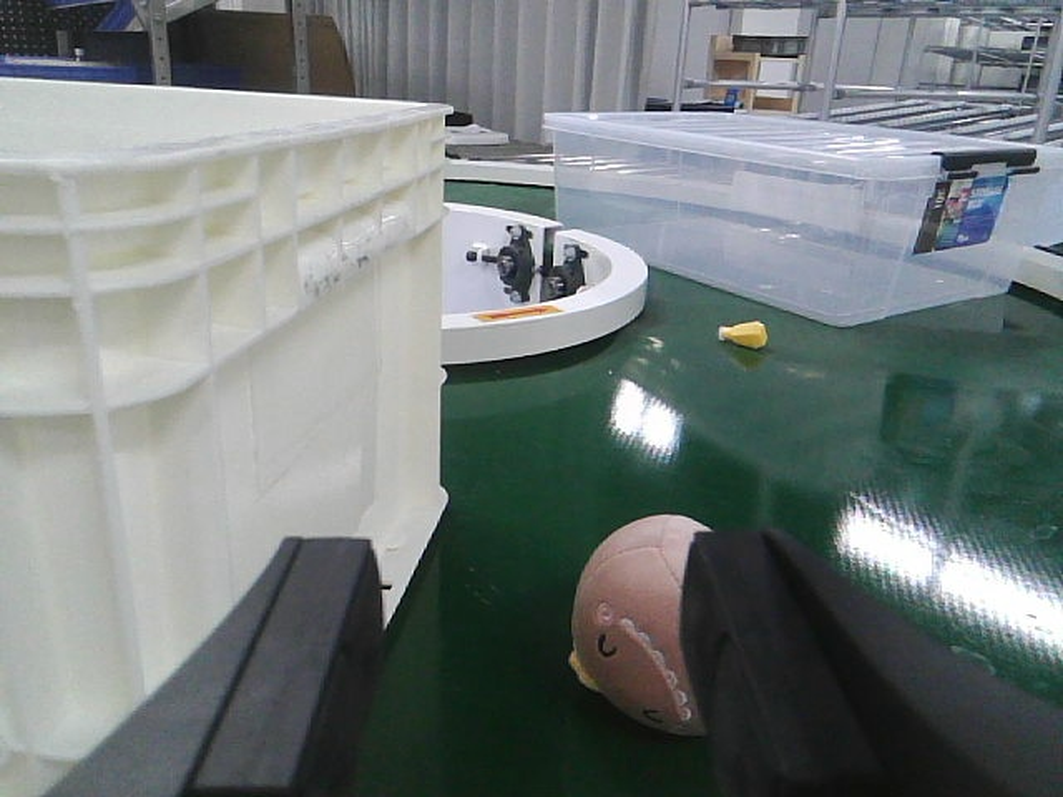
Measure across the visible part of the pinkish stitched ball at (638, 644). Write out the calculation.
True span ≈ 7.2 cm
Opposite edges: (637, 720), (642, 519)
Span in the image = √((642 − 637)² + (720 − 519)²) = 201 px
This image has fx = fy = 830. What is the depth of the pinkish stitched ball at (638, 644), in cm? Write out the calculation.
Depth = focal length × true span ÷ span in the image = 830 × 7.2 ÷ 201 = 29.7 cm
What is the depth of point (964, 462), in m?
0.550
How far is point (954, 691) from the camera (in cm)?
7.5
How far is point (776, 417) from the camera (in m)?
0.609
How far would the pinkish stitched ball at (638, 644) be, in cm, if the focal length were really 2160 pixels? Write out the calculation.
Depth = focal length × true span ÷ span in the image = 2160 × 7.2 ÷ 201 = 77.4 cm
